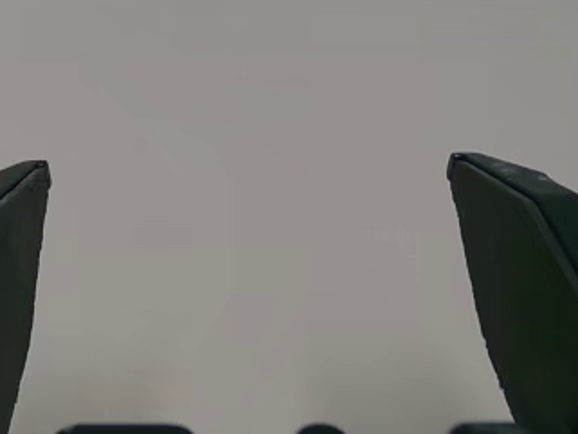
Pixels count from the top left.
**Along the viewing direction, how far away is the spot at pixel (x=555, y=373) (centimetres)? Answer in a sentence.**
The distance from the camera to the spot at pixel (x=555, y=373) is 9.2 cm.

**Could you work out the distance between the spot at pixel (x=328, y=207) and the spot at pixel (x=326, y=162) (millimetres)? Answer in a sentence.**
The straight-line distance between the spot at pixel (x=328, y=207) and the spot at pixel (x=326, y=162) is 27 mm.

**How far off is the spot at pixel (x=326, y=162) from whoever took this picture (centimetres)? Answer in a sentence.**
Along the camera's viewing axis, the spot at pixel (x=326, y=162) is 26.6 cm out.

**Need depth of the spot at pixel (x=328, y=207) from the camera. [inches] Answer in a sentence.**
Seen from the camera, the spot at pixel (x=328, y=207) lies at a depth of 9.6 in.

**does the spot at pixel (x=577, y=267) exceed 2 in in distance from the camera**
Yes

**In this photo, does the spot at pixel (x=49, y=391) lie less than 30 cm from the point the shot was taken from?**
Yes

